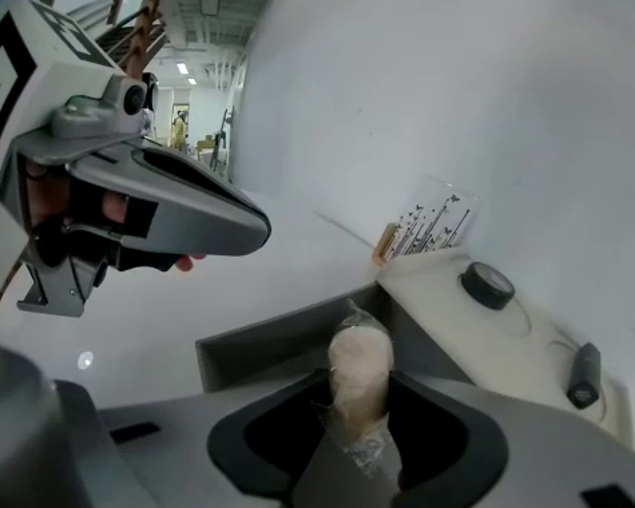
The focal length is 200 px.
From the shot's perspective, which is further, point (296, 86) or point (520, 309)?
point (296, 86)

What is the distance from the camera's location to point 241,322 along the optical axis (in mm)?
178

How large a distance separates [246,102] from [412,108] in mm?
2003

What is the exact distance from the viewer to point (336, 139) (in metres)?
0.43

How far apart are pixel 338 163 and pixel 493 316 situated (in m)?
0.41

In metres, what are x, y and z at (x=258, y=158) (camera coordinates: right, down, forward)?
(-0.355, -0.558, 1.146)

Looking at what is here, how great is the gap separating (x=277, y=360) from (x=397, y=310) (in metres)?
0.10

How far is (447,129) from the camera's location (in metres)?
0.20

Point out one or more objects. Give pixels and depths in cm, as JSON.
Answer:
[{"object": "box", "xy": [523, 341], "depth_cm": 9.7}]

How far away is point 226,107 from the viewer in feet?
8.71

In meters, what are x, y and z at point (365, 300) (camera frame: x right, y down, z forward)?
(0.035, 0.035, 0.145)

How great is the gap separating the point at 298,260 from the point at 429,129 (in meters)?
0.26

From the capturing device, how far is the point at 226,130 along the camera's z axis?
8.842 ft

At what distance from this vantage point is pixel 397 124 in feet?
0.90

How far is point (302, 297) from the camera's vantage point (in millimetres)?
216

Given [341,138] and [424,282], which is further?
[341,138]

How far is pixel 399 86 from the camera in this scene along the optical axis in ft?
0.86

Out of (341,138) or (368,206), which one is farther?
(341,138)
